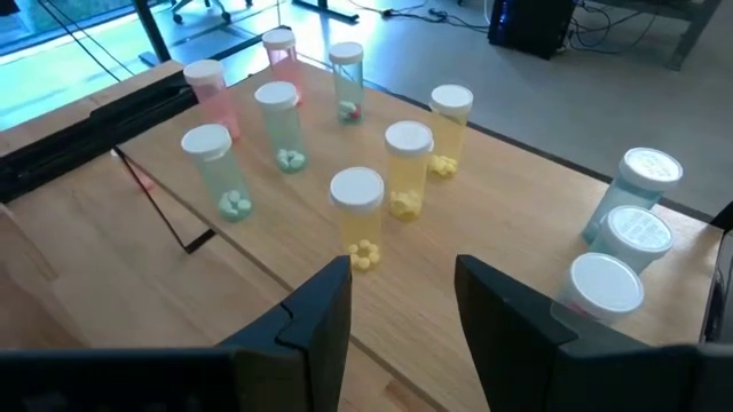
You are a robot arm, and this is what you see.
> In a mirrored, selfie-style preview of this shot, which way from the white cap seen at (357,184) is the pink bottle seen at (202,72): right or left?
right
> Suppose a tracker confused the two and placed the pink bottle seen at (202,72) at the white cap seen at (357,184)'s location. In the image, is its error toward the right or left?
right
